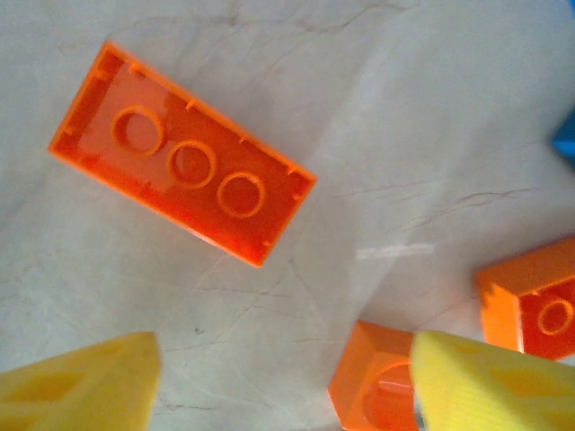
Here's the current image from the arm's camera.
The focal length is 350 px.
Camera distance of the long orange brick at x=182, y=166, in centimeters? 9.8 cm
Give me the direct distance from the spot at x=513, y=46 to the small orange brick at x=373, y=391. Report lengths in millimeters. 124 mm
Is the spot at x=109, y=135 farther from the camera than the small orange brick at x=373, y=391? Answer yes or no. No
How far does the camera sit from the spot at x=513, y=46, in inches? 4.5 in
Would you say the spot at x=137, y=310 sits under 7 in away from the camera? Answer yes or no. Yes
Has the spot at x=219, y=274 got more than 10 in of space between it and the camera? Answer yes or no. No
